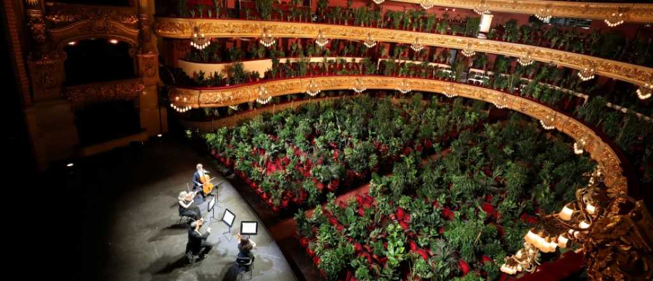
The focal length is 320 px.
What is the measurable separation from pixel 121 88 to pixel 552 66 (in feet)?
78.6

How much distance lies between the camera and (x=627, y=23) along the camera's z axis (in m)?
17.1

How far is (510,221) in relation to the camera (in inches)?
451

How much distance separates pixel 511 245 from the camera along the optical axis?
33.7 feet

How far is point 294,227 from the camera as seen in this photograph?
11406 mm

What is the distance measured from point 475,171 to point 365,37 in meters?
10.5

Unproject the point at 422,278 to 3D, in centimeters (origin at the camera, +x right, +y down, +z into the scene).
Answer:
(275, 393, 912)

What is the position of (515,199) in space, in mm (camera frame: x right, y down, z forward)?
(7487, 2336, 12609)

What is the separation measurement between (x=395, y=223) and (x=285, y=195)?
4171mm

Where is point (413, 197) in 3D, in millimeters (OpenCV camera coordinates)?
(3635, 2357, 13297)

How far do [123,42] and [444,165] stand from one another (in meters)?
15.0

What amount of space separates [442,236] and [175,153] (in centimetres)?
1129

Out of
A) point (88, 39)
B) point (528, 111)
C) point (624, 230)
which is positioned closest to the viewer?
point (624, 230)

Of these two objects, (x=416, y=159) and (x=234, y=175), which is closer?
(x=234, y=175)

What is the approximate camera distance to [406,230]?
1118 cm

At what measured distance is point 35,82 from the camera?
10.8 meters

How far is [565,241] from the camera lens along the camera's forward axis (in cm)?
528

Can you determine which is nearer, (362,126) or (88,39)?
(88,39)

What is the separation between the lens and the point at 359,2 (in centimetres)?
2183

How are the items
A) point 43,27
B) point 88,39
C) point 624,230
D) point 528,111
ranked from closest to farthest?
point 624,230 < point 43,27 < point 88,39 < point 528,111

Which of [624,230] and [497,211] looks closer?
[624,230]

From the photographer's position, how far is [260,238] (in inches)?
384

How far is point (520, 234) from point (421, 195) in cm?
354
